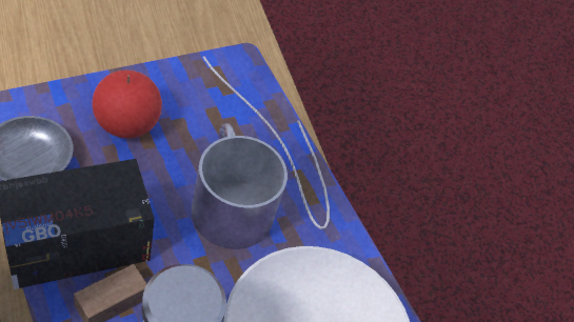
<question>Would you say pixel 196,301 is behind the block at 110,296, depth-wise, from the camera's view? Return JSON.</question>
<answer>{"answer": false}</answer>
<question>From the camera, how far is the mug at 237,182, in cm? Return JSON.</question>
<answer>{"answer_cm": 79.3}</answer>
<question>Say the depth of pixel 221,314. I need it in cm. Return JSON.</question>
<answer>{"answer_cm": 57.0}</answer>
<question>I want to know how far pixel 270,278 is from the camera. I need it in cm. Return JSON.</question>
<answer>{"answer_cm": 71.2}</answer>
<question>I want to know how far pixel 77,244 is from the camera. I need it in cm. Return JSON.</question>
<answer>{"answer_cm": 64.8}</answer>
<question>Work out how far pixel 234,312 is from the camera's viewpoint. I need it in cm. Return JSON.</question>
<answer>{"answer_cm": 67.5}</answer>
